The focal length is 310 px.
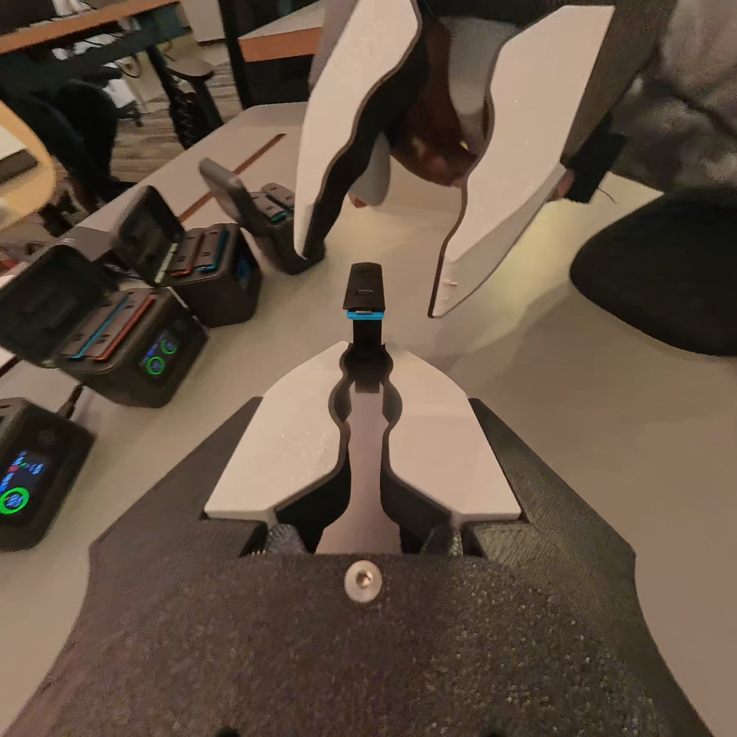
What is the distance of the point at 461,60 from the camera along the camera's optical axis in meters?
0.117

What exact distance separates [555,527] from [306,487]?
51 millimetres

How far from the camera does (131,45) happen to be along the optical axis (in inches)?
53.76

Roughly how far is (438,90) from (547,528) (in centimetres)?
16.4

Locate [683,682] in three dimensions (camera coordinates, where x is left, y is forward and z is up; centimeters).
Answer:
(-11.7, 11.5, -11.7)

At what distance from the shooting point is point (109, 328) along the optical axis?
197 millimetres

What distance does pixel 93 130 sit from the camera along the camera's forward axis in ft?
5.676

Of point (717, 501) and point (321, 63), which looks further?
point (717, 501)

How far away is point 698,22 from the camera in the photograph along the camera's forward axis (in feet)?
0.421

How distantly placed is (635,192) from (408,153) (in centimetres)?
27.6

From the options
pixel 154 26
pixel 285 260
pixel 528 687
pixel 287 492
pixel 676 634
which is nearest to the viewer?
pixel 528 687

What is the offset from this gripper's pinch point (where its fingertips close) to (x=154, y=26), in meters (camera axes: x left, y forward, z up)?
(0.974, 1.263, 1.545)

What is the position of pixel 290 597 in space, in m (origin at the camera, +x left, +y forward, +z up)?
(0.012, 0.047, -0.035)

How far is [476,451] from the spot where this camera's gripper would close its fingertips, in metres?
0.078

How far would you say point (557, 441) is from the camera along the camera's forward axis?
172 millimetres

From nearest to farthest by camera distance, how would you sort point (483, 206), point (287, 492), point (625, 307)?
point (287, 492) → point (483, 206) → point (625, 307)

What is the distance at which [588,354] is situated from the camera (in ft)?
0.656

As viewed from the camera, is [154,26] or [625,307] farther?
[154,26]

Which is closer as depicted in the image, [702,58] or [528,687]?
[528,687]

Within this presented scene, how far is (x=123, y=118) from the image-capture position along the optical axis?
11.103 ft

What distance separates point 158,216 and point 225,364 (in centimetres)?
13.1

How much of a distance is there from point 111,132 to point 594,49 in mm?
2608

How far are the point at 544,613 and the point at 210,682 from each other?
4.7 centimetres

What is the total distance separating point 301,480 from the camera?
0.069 metres

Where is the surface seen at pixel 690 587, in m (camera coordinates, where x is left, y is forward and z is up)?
(-0.135, 0.130, -0.092)

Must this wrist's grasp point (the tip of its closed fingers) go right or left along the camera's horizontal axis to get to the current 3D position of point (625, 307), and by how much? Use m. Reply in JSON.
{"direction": "right", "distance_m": 0.172}

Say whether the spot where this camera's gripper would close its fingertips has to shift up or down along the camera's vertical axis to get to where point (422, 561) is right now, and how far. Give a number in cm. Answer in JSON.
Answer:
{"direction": "down", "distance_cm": 4.2}
